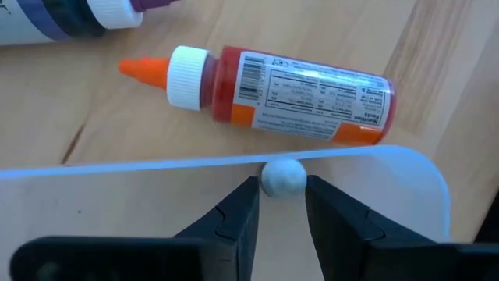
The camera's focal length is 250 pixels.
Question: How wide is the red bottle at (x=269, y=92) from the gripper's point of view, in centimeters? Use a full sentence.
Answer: To fit around the red bottle at (x=269, y=92), the fingers should spread 3.1cm.

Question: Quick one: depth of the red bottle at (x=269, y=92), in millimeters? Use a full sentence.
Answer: Measured from the camera, the red bottle at (x=269, y=92) is 103mm away.

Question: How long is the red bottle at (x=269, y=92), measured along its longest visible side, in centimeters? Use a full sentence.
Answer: From one end to the other, the red bottle at (x=269, y=92) is roughly 12.1cm.

